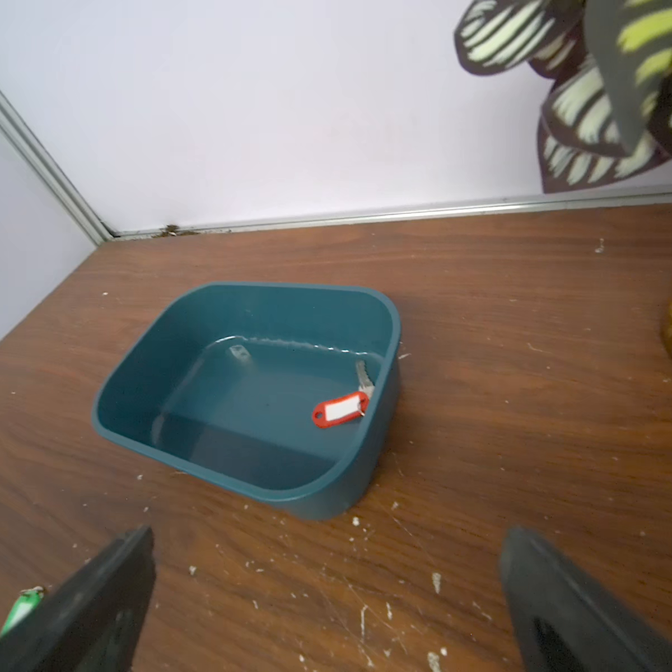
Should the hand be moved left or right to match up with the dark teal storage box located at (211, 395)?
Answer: For the dark teal storage box located at (211, 395), it's left.
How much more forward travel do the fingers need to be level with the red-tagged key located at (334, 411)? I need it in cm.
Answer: Approximately 18.8cm.
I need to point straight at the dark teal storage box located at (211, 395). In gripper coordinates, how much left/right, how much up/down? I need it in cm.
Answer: The sideways and vertical offset from the gripper's axis to the dark teal storage box located at (211, 395) is 10.0cm left and 12.8cm down.
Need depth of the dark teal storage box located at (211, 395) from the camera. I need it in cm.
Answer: 37.5cm from the camera.
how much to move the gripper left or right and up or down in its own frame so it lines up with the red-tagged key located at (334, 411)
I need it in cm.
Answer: The in-plane displacement from the gripper axis to the red-tagged key located at (334, 411) amounts to 1.8cm right and 10.0cm down.
